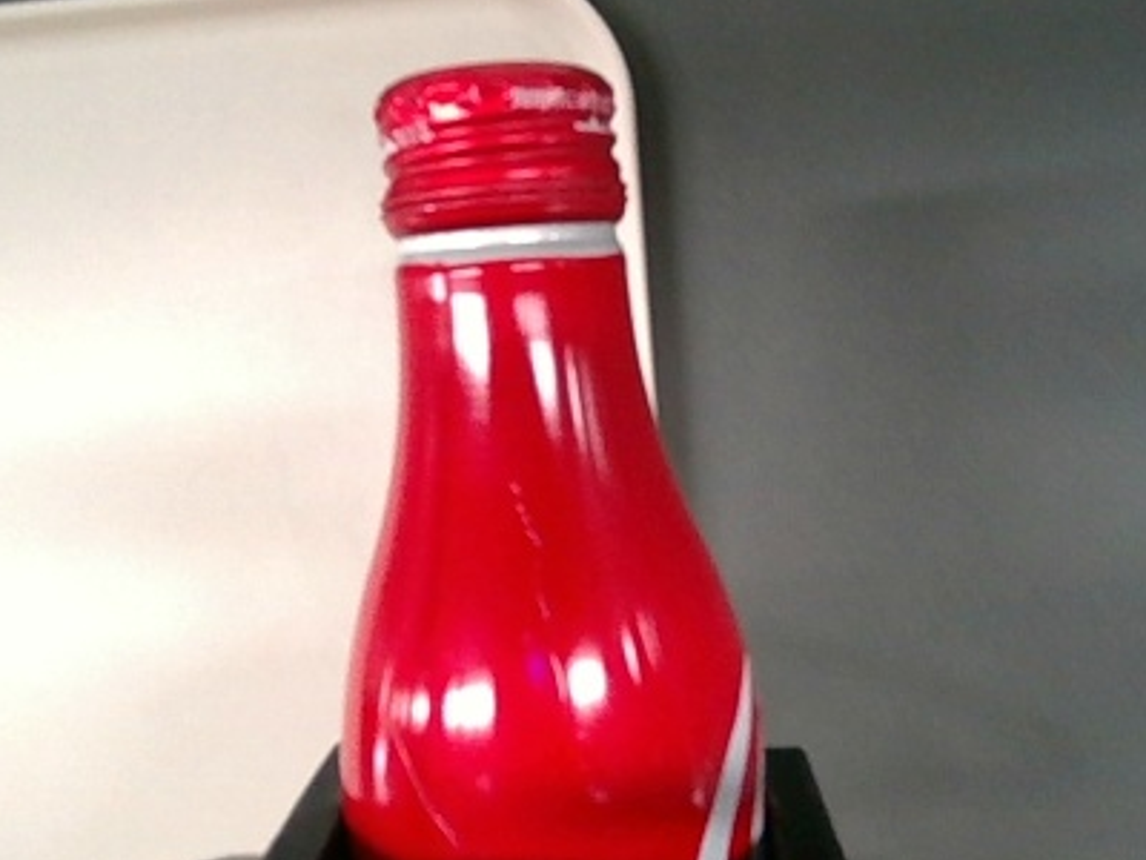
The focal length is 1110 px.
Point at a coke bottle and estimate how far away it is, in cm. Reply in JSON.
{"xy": [551, 718], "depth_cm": 11.5}
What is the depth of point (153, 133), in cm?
27.0
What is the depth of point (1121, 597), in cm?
27.0
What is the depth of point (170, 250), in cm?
27.4
